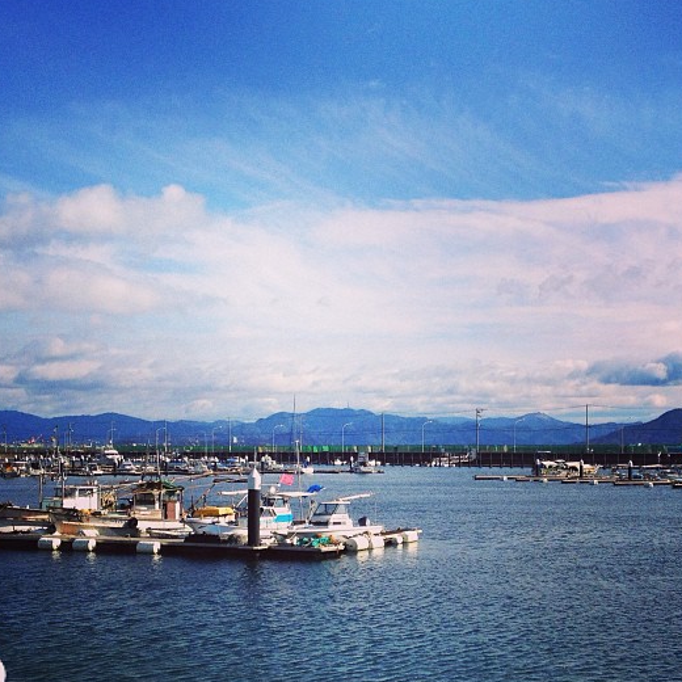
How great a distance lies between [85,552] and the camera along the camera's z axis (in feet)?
231

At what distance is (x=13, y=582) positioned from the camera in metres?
57.3

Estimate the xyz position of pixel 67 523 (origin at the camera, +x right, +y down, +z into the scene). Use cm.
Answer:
(-2092, 1401, 7521)

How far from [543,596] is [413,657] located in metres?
16.2

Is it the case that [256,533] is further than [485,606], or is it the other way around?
[256,533]

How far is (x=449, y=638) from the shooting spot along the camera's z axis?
4254 cm

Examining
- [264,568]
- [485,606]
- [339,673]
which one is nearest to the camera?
[339,673]

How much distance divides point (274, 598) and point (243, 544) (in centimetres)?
1572

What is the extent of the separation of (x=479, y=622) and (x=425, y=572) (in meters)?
15.4

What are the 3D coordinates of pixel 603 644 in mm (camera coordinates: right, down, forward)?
(11046, 12764, 41203)

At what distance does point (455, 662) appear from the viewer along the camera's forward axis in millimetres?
38167

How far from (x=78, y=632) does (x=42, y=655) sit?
4211 mm

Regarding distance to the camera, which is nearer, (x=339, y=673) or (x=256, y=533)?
(x=339, y=673)

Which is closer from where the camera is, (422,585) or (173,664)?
(173,664)

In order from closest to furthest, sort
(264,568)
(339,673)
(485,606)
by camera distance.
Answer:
(339,673)
(485,606)
(264,568)

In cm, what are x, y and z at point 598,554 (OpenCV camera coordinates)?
(1894, 1568, 7211)

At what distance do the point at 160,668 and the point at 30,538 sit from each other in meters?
38.7

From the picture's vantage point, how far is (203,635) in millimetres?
42802

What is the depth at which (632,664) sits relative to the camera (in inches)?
1498

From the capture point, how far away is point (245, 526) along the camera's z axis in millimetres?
78090

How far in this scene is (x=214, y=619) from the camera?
4633 centimetres

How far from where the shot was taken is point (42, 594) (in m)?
53.2

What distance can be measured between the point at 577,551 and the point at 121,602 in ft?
122
